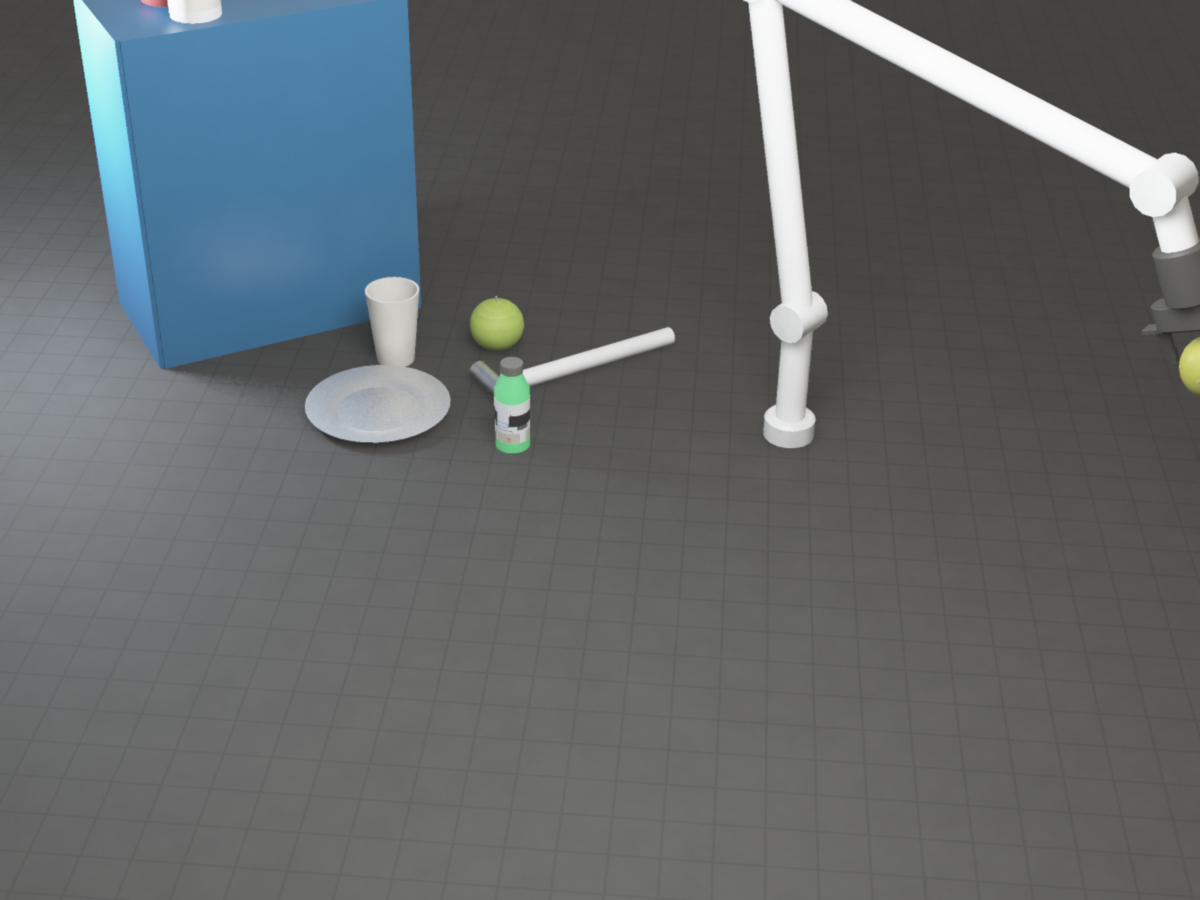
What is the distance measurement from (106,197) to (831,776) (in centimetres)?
139.5

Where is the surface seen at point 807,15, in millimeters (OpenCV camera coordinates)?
(245, -513, 2131)

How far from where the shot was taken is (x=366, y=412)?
98.17 inches

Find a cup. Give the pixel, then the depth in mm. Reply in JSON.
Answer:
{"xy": [393, 319], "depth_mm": 2546}

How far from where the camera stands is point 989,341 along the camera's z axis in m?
2.69

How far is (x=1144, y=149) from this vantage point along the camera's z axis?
327.5 centimetres

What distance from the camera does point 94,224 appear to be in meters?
2.96

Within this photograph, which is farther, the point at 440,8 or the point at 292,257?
the point at 440,8

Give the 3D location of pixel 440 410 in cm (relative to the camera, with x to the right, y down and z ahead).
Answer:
(-22.0, -5.4, 248.4)

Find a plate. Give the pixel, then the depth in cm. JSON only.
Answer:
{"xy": [377, 403], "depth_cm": 251.3}

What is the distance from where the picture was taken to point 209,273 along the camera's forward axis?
254.5 centimetres

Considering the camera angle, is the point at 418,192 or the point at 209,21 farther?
the point at 418,192

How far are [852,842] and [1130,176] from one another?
2.518ft

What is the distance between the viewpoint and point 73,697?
2005mm

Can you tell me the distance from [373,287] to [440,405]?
0.709ft

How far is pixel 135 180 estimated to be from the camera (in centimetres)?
242.6

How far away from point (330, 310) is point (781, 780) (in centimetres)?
111.0

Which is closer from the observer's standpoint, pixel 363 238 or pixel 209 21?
pixel 209 21

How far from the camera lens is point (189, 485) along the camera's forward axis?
92.45 inches
